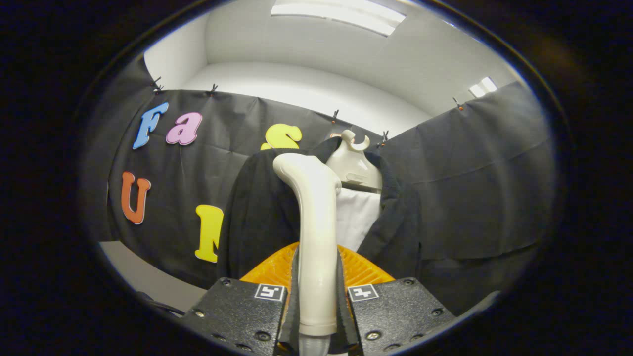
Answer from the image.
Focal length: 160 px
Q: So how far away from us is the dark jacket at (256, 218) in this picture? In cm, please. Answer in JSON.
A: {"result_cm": 20.7}
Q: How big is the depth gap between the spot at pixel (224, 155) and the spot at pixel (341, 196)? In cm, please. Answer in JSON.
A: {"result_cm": 37.5}
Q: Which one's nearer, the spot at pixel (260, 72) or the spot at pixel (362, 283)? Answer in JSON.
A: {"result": "spot at pixel (362, 283)"}
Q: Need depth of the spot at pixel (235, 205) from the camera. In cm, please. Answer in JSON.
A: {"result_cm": 21.5}
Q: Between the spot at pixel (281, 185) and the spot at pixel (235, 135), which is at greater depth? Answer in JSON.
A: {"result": "spot at pixel (235, 135)"}
